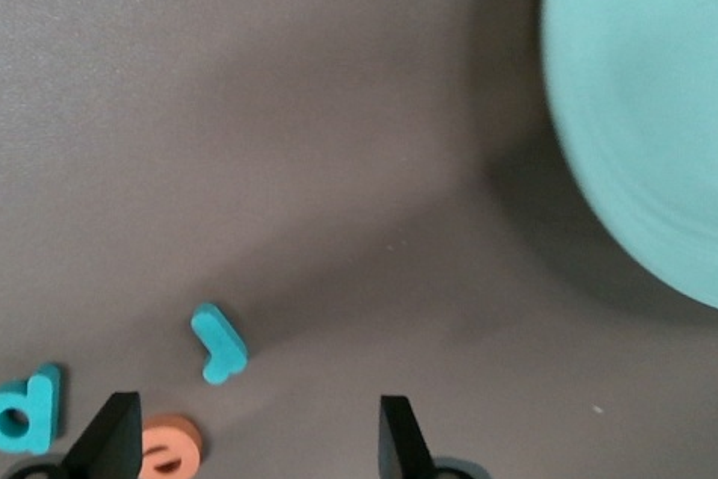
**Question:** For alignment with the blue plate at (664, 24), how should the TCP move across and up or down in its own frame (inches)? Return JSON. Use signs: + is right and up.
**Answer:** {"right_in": 4.8, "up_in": 4.5}

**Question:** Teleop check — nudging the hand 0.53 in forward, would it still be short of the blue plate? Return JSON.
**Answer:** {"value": true}

